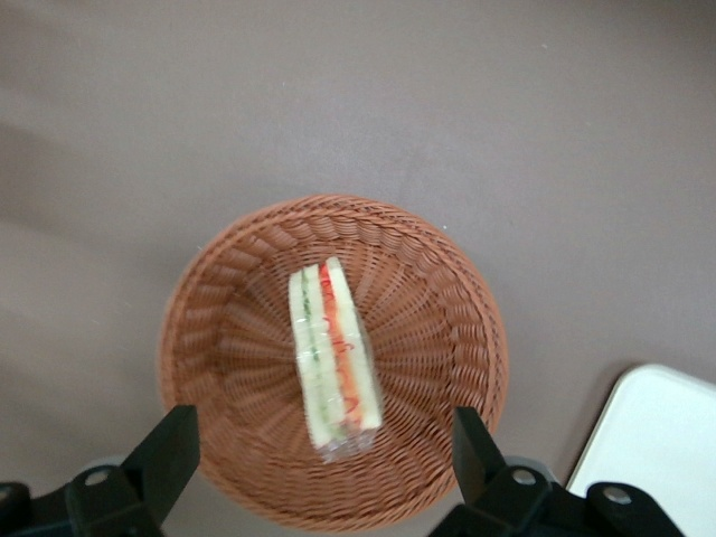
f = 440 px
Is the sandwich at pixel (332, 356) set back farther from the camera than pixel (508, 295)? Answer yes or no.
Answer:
no
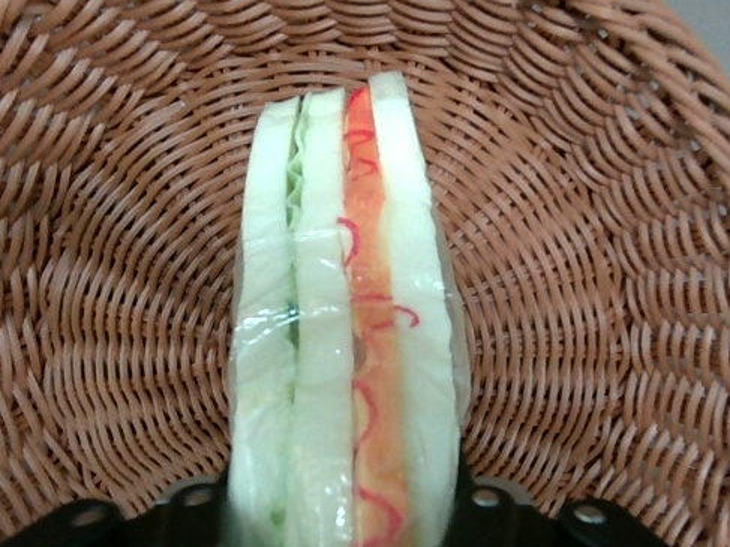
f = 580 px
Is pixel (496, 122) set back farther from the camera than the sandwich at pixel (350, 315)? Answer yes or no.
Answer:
yes
